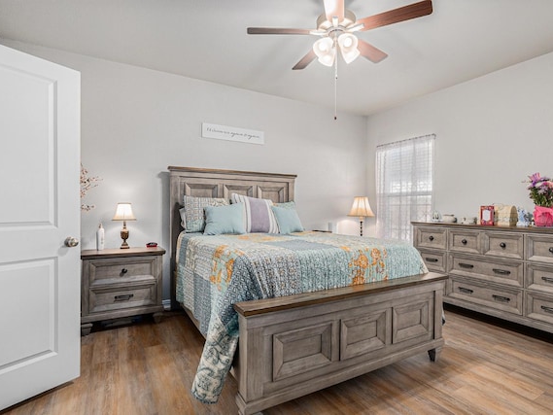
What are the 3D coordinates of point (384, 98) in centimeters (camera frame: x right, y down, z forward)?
(153, -154, 432)

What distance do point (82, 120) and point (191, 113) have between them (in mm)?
1140

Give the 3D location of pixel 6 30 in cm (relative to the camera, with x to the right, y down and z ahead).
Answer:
(-237, -156, 277)

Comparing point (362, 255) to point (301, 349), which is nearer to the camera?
point (301, 349)

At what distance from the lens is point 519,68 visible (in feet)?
10.6

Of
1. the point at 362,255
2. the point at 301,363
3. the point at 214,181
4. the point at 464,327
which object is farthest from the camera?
the point at 214,181

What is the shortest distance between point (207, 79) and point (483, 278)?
377 cm

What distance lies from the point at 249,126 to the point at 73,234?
265cm

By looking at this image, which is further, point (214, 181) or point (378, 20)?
point (214, 181)

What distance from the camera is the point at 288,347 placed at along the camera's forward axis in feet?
5.58

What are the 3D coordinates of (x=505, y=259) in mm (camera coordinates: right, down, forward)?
(2196, 502, 2894)

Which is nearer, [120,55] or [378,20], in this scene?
[378,20]

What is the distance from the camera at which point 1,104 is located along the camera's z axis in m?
1.76

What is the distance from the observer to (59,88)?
1.95 meters

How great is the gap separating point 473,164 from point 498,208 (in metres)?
0.71

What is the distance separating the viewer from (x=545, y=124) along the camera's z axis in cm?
304

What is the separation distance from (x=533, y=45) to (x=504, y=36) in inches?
16.6

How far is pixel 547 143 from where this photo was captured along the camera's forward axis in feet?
9.93

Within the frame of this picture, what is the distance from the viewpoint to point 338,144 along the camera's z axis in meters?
4.91

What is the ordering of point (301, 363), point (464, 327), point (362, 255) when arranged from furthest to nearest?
point (464, 327)
point (362, 255)
point (301, 363)

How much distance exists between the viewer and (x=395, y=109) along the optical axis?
4664mm

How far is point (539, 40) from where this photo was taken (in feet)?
9.01

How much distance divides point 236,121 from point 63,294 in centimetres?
280
